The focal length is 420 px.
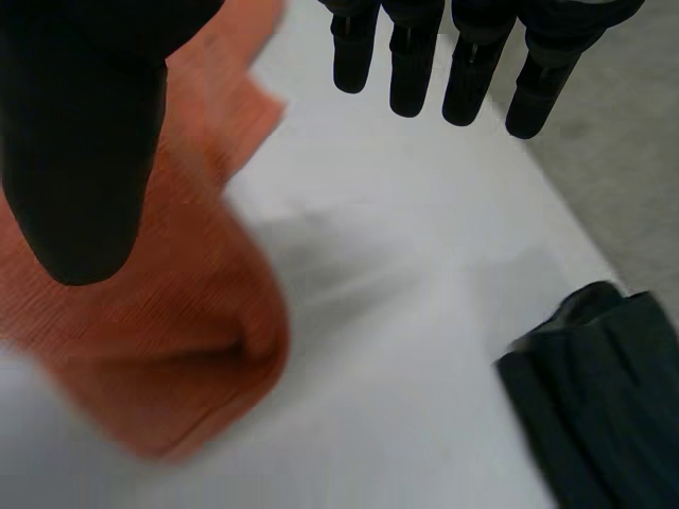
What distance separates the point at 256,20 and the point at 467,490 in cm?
40.5

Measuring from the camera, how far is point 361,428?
23.5 cm

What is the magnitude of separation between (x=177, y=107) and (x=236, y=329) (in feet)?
0.502

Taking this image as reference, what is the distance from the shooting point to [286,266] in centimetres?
26.1

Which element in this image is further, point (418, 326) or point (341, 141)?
point (341, 141)

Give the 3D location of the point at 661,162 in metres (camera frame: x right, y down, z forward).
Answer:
(0.435, -0.118, 0.553)

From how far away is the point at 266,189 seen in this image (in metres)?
0.283

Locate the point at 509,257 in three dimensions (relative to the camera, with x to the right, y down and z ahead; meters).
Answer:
(0.181, 0.006, 0.435)

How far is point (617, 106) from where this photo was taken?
0.573 m

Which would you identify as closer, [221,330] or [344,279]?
[221,330]

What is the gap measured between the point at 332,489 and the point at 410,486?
0.053m

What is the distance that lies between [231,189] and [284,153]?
0.209 feet

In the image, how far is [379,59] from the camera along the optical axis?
19.22 inches

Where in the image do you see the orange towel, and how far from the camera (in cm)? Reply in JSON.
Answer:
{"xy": [160, 350], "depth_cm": 19.4}

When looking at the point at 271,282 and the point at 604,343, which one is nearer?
the point at 271,282

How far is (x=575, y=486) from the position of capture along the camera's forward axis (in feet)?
0.893

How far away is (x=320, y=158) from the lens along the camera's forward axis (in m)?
0.332

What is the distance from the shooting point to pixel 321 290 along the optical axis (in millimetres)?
268
